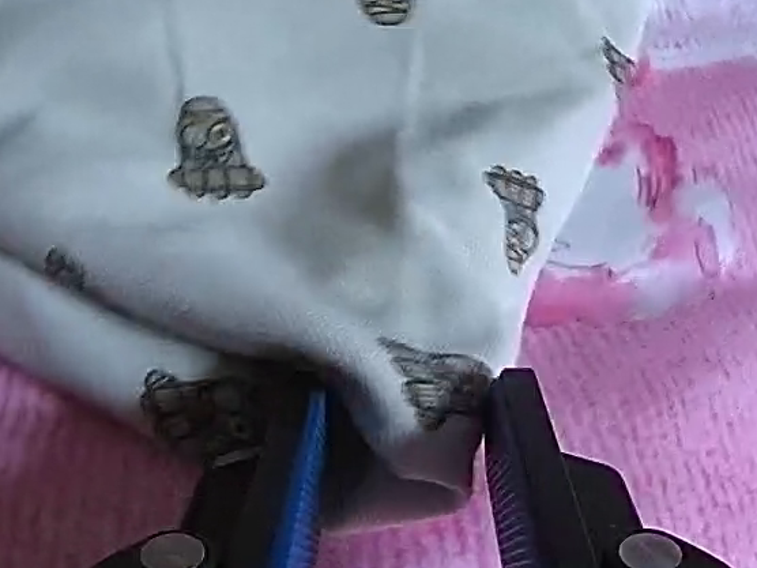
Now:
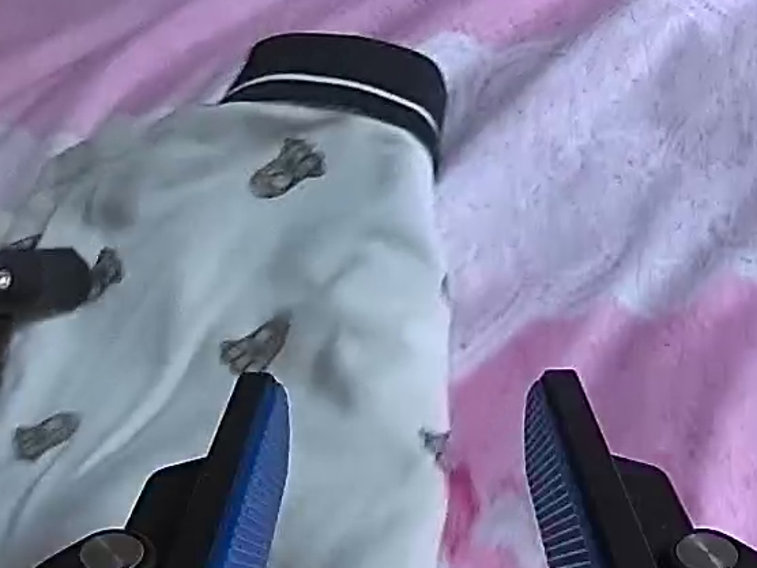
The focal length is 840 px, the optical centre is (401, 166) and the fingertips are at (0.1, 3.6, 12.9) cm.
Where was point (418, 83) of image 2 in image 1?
out of view
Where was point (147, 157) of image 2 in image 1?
out of view
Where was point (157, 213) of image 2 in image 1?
out of view
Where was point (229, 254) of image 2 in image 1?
out of view
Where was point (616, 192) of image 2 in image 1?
out of view
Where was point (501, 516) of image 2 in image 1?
[701, 197]
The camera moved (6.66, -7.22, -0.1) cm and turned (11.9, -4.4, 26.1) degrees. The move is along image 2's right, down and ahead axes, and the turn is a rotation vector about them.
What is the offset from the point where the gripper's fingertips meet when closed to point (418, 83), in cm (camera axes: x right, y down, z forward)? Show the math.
Same point in image 1: out of view, so can't triangulate
Depth ≈ 25.8 cm
Right of the camera = (x - centre x) × depth / focal length = (418 - 401) × 25.8 / 840 = 0.5 cm
Down from the camera = (y - centre y) × depth / focal length = (83 - 166) × 25.8 / 840 = -2.5 cm
Offset = (right, down, depth) - fingertips = (0.5, -2.5, 25.8) - (0.1, 3.6, 12.9) = (0.4, -6.1, 12.9) cm
Between the fingers? no
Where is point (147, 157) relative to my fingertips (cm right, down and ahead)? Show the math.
Same point in image 1: out of view, so can't triangulate
Depth ≈ 26.2 cm
Right of the camera ≈ -8.2 cm
Down from the camera ≈ -0.3 cm
Offset = (right, down, depth) - fingertips = (-8.2, -0.3, 26.2) - (0.1, 3.6, 12.9) = (-8.3, -3.9, 13.3) cm
Between the fingers? no
